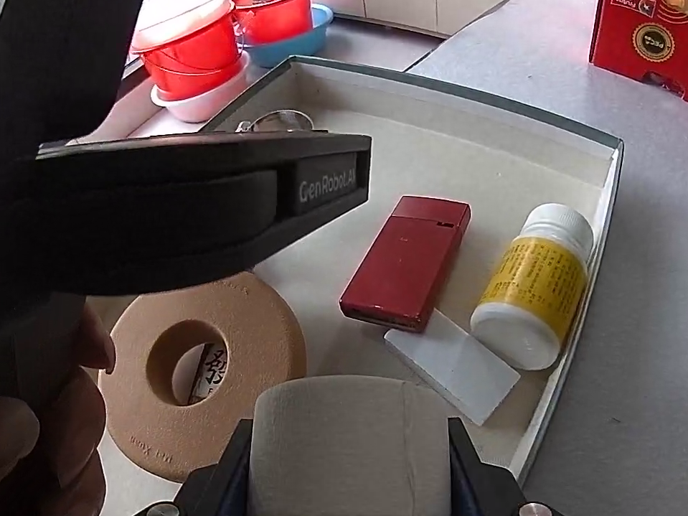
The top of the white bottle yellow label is 3.9 centimetres above the work surface.
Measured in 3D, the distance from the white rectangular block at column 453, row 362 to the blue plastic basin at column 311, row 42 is 143.3 centimetres.
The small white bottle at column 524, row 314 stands 3.9 centimetres high.
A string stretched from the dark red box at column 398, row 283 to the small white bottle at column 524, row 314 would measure 5.0 centimetres.
